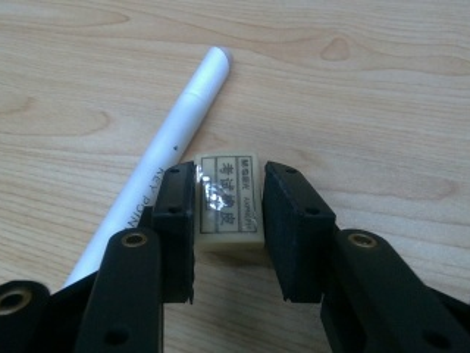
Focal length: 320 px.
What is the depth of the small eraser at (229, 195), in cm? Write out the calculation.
True size ≈ 2.9 cm
Endpoints: (229, 153), (229, 249)
Size in pixels = 249 − 153 = 96 px
Depth = focal length × true size ÷ size in pixels = 320 × 2.9 ÷ 96 = 9.7 cm
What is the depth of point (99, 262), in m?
0.089
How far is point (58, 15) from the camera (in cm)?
17.5
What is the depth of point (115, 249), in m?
0.067
